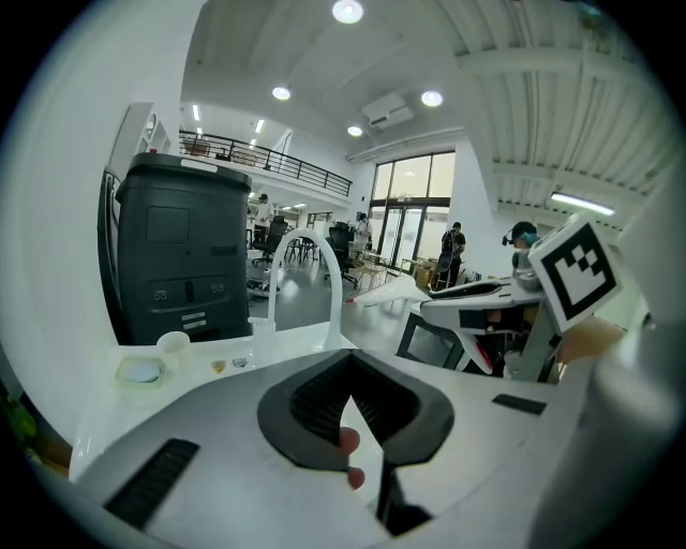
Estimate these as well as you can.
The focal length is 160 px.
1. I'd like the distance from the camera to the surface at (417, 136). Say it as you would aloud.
three hundred sixty centimetres
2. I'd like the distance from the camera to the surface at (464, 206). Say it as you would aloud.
three hundred thirty-five centimetres
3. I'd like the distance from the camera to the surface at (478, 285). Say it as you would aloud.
sixteen centimetres
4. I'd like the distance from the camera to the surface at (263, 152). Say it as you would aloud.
four hundred seventeen centimetres
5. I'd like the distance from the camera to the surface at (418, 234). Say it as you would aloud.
four hundred seventy-three centimetres
